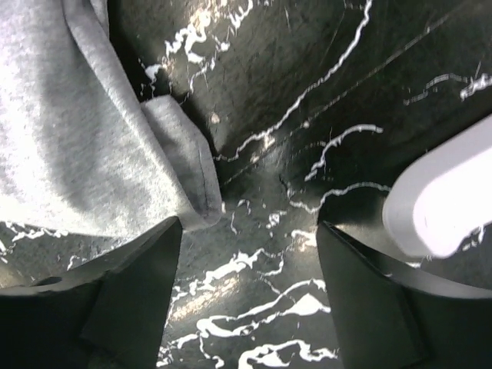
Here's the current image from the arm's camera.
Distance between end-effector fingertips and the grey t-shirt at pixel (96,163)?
7.9 cm

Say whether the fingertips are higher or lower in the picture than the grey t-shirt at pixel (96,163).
lower

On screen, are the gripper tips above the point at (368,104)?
no

